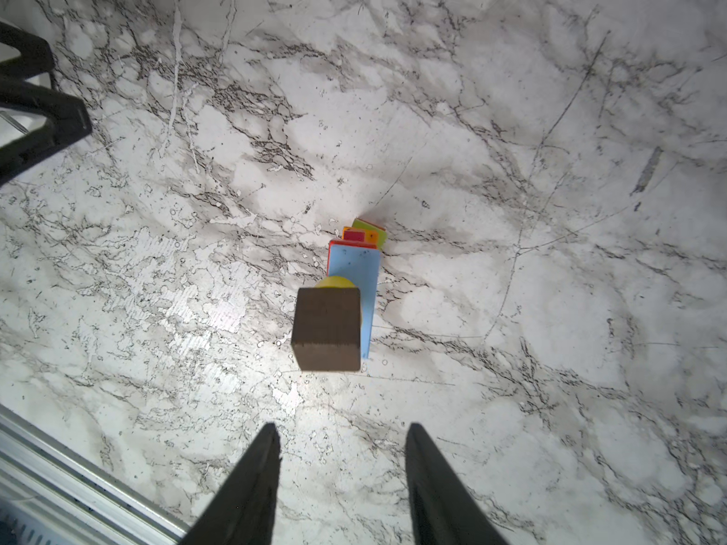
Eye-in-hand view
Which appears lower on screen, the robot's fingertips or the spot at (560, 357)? the robot's fingertips
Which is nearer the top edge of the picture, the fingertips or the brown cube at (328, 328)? the brown cube at (328, 328)
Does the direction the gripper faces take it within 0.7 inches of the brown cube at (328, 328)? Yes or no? yes
